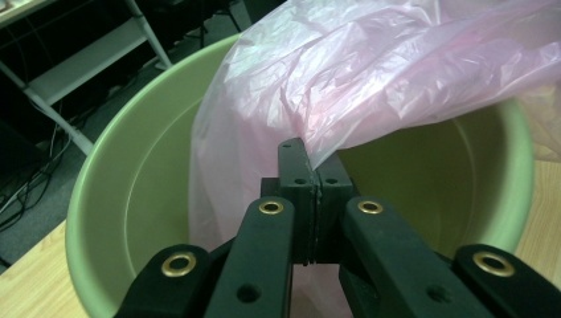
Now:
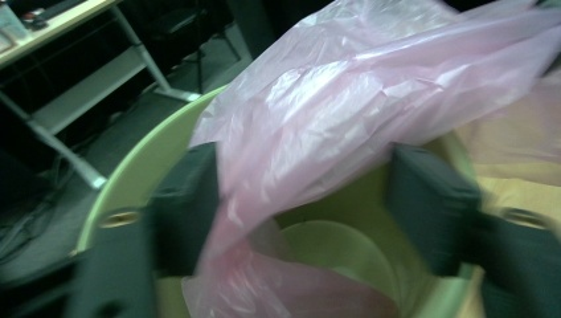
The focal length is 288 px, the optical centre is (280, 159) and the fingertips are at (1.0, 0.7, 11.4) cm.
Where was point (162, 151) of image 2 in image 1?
[166, 101]
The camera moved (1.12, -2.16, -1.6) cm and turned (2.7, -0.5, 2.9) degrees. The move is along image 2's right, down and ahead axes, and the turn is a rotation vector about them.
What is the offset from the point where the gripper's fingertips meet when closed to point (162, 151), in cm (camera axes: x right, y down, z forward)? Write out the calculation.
In image 1: (166, 101)
Lens distortion: small
With the camera's turn undone = (166, 101) rotated by (-2.7, 0.5, -2.9) degrees = (167, 121)
Parallax in y = 121 − 151 = -30 px
Pixels from centre = 121 − 159 = -38 px
Depth = (focal length × move down − pixels from centre × move ahead) ÷ parallax = (288 × (-2.16) − (-38) × (-1.6)) ÷ (-30) = (-622.08 − 60.8) ÷ (-30) = -682.88 ÷ (-30) = 22.8 cm
Right of the camera = (x − centre x) × depth ÷ focal length = (162 − 280) × 22.8 ÷ 288 = -9.3 cm
Down from the camera = (y − centre y) × depth ÷ focal length = (151 − 159) × 22.8 ÷ 288 = -0.6 cm
From the fingertips = (right, down, depth) − fingertips = (-9.3, -0.6, 22.8) − (1.0, 0.7, 11.4) = (-10.3, -1.3, 11.4) cm
Between the fingers? no
